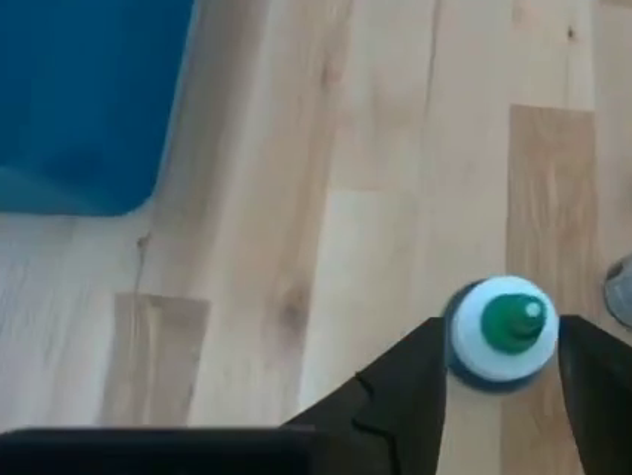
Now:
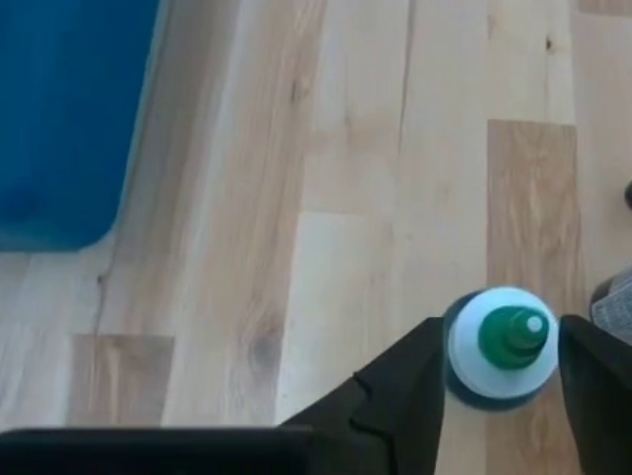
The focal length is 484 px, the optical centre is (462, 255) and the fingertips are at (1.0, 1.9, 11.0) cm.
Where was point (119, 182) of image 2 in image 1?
[159, 151]
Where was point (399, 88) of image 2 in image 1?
[425, 72]
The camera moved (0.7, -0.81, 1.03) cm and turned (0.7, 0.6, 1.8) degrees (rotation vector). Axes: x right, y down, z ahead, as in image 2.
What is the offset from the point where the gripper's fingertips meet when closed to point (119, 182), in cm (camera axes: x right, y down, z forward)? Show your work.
Same point in image 1: (159, 151)
Lens distortion: small
With the camera's turn undone = (159, 151) rotated by (-0.7, -0.6, -1.8) degrees = (150, 166)
Parallax in x = 150 - 119 = 31 px
Pixels from centre = 150 - 462 = -312 px
Depth = (focal length * move right - pixels from centre * move ahead) / parallax = (484 * 0.7 - (-312) * 1.03) / 31 = (338.8 - (-321.36)) / 31 = 660.16 / 31 = 21.3 cm
Right of the camera: about -15.3 cm
Down from the camera: about -3.3 cm
Offset = (right, down, depth) - fingertips = (-15.3, -3.3, 21.3) - (1.0, 1.9, 11.0) = (-16.3, -5.2, 10.3) cm
Between the fingers? no
